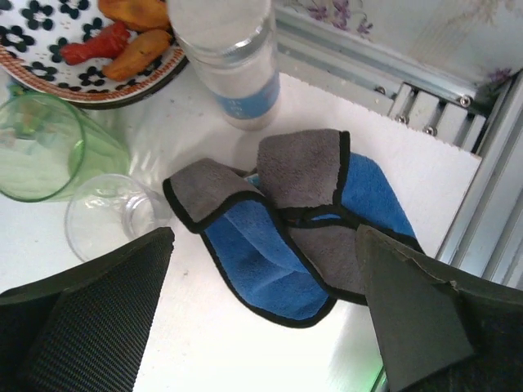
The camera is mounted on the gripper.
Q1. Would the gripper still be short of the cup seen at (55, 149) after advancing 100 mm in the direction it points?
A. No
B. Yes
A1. B

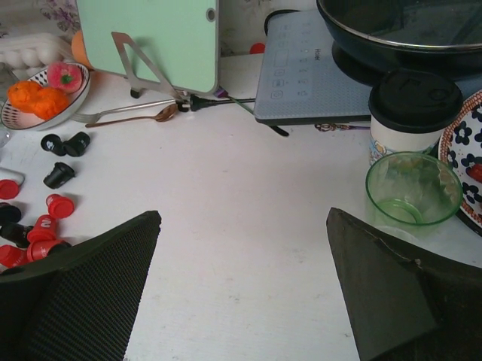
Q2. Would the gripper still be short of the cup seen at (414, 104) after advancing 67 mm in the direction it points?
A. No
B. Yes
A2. B

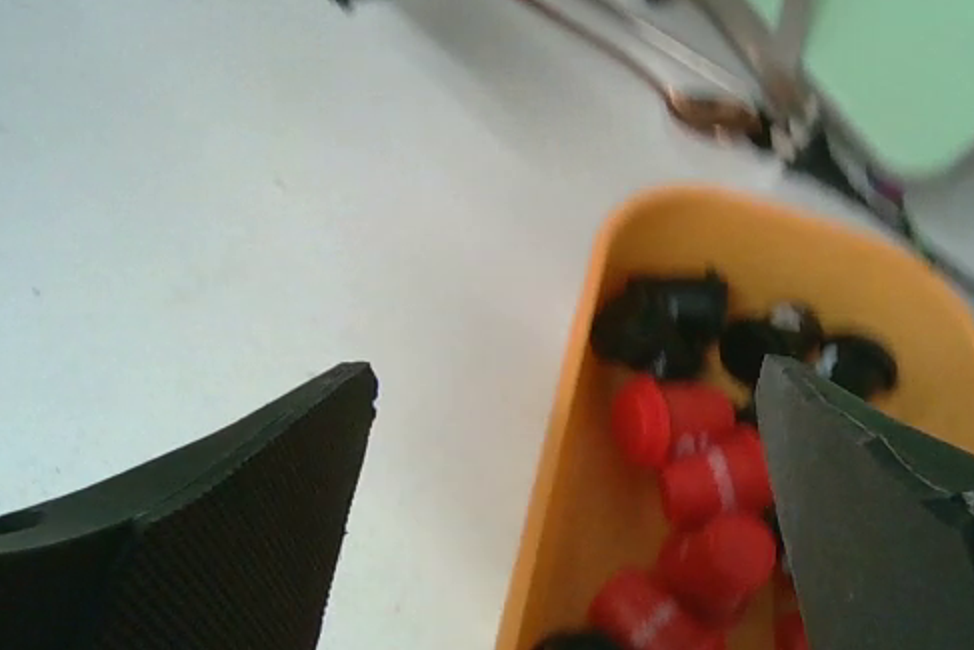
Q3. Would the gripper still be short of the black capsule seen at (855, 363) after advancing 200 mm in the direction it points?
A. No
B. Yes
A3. A

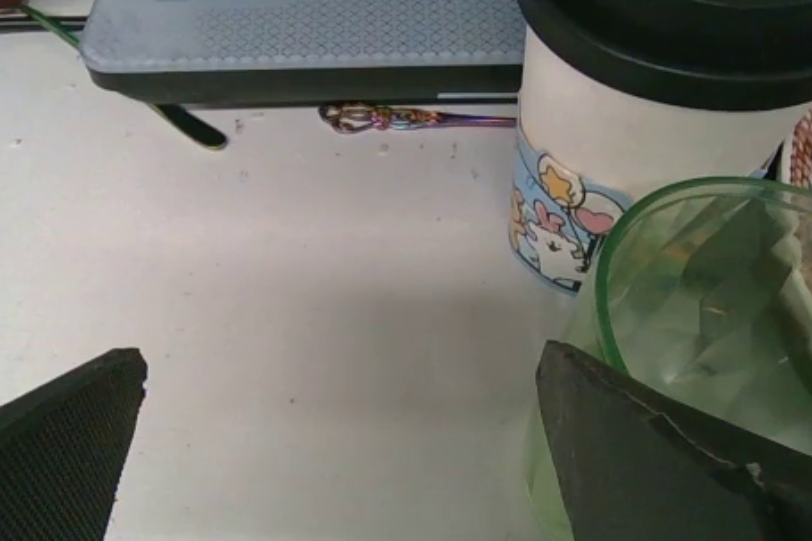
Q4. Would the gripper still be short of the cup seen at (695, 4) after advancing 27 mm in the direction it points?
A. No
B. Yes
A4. B

